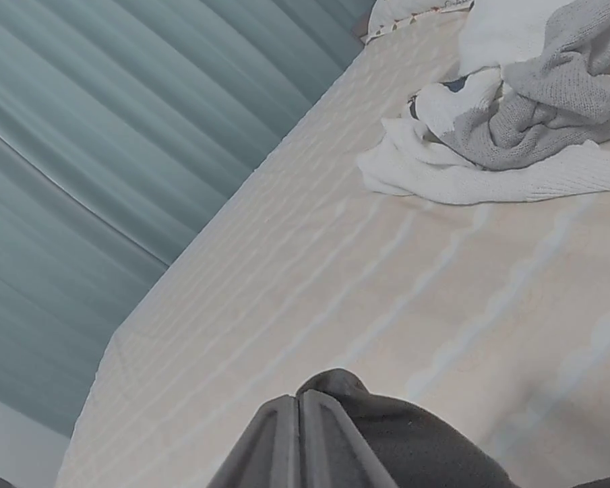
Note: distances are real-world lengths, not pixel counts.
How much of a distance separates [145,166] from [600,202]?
5.060 ft

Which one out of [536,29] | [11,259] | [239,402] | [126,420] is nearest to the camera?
[536,29]

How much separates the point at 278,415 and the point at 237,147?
1.49 metres

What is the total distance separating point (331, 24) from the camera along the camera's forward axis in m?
1.37

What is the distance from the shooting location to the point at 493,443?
18.6cm

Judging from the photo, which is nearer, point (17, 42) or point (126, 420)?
point (126, 420)

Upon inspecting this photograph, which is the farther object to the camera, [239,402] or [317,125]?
[317,125]

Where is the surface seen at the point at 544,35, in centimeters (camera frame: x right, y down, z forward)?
(21.6, -18.1, 24.4)

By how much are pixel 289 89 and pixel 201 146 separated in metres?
0.46

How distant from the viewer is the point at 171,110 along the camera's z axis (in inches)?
53.15

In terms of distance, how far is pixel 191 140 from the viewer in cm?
141.8

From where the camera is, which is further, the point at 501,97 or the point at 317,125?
the point at 317,125

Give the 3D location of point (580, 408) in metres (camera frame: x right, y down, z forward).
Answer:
(0.155, 0.094, 0.159)

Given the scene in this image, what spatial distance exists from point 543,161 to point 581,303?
0.12m

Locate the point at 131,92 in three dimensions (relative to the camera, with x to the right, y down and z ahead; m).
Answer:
(-0.726, -0.625, 1.282)

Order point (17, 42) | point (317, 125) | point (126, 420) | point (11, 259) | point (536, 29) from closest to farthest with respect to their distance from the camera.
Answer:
point (536, 29)
point (126, 420)
point (317, 125)
point (17, 42)
point (11, 259)

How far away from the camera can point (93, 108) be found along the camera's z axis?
4.155ft

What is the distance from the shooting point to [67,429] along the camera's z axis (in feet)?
6.44

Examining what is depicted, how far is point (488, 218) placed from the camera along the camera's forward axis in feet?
0.96

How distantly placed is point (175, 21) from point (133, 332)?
48.20 inches

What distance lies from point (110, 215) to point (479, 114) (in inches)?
61.73

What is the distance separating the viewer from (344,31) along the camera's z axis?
1401 millimetres

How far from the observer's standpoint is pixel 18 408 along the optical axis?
1786mm
